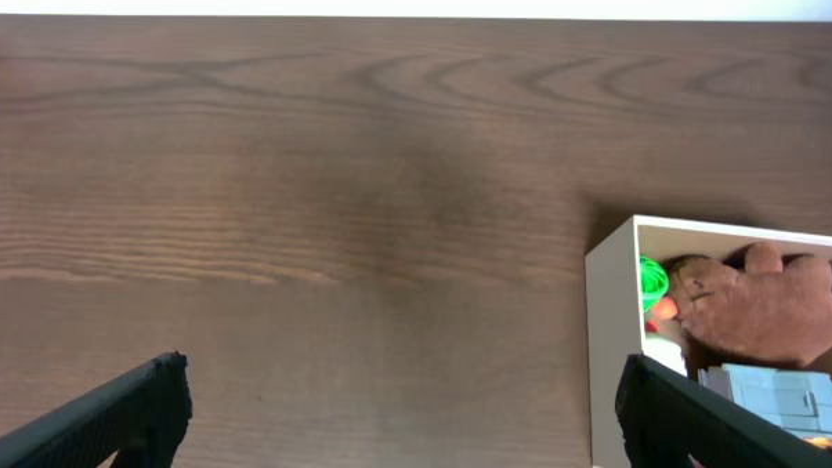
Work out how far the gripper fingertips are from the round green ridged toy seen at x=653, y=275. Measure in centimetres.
35.9 centimetres
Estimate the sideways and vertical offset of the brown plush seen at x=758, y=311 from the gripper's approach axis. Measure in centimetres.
28.2 centimetres to the right, 14.4 centimetres down
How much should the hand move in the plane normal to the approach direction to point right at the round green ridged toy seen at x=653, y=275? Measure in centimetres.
21.8 centimetres to the right, 13.7 centimetres down
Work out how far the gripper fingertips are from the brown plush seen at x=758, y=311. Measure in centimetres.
38.0 centimetres
